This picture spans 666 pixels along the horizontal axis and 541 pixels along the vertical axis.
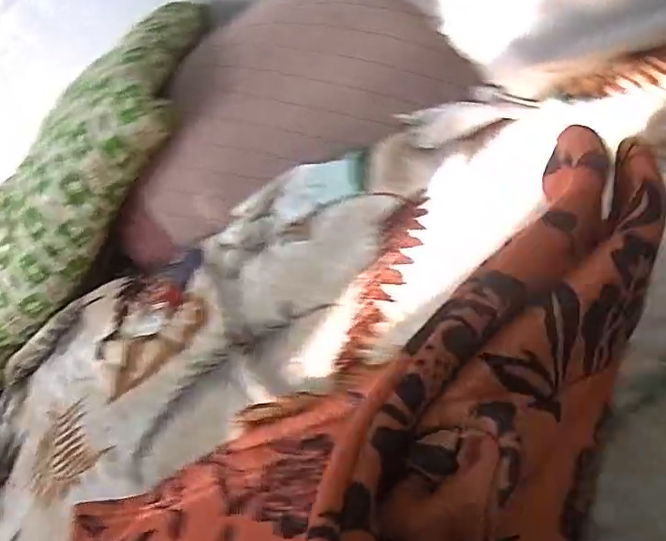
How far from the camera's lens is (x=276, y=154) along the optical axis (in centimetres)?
62.7

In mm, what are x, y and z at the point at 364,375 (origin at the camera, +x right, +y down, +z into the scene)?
(22, 72, 379)

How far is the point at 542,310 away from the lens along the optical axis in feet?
0.364

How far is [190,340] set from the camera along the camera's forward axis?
0.546 metres

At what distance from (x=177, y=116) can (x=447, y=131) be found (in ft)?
1.072

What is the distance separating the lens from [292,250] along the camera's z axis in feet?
1.811

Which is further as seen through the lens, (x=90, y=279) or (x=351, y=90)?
(x=90, y=279)

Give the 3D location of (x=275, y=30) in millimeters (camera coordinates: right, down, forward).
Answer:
(-66, -289, 617)

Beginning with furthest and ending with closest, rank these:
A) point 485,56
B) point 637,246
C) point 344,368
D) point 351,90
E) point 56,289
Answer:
point 56,289 > point 351,90 > point 485,56 > point 344,368 > point 637,246

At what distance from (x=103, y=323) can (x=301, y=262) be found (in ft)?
1.006

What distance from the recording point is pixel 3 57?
843mm

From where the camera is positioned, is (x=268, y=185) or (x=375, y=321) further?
(x=268, y=185)

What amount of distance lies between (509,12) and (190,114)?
0.383 meters

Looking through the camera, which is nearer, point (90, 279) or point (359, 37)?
point (359, 37)

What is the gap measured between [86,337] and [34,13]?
59.5 centimetres

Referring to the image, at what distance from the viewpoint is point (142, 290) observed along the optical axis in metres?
0.670

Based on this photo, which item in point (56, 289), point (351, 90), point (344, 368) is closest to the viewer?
point (344, 368)

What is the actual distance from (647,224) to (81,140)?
61.3cm

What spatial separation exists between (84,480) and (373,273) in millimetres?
345

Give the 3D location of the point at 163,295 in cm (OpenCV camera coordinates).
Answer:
(-19.3, 2.2, 62.5)

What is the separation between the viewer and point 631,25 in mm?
385

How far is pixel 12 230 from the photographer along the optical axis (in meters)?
0.637

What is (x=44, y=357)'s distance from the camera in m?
0.715
